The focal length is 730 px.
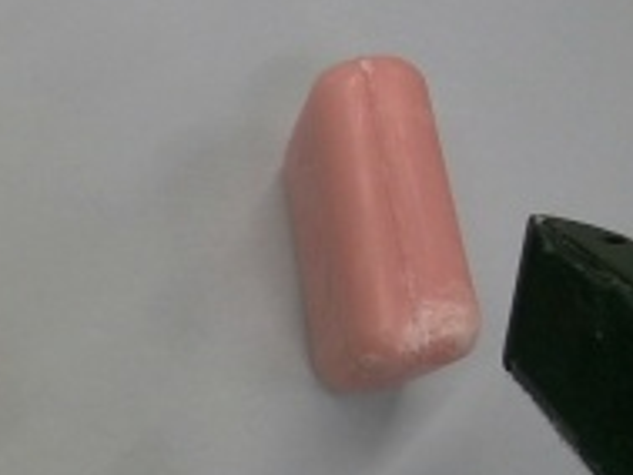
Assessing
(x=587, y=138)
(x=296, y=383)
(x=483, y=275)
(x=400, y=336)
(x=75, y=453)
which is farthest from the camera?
(x=587, y=138)

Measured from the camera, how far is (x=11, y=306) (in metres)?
0.197

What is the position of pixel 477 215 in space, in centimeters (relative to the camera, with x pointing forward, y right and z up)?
(23.7, 4.9, 0.6)

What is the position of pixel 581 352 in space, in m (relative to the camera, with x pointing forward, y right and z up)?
(0.095, 0.032, -0.014)

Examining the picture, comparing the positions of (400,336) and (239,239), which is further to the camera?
(239,239)

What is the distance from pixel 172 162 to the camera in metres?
0.222

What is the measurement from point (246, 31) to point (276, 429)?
0.129 metres

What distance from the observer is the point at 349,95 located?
0.182 metres

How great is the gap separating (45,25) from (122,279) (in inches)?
3.55

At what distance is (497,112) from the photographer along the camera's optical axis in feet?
0.826

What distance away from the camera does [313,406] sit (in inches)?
8.11

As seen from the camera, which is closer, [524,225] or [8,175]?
[8,175]

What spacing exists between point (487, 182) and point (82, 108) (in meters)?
0.130

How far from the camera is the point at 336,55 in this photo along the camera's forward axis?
0.247m

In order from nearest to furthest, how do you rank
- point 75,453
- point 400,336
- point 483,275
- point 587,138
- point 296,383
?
point 400,336 → point 75,453 → point 296,383 → point 483,275 → point 587,138

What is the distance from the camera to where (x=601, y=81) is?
0.264 metres

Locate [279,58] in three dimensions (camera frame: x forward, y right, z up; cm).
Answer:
(24.2, -1.3, 5.9)

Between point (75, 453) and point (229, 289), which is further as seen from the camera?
point (229, 289)

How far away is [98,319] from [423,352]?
0.093 metres

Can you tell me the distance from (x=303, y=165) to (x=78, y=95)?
0.256ft

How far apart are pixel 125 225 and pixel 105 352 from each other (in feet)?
0.128

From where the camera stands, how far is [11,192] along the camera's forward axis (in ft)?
0.682

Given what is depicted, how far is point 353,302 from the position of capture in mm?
169
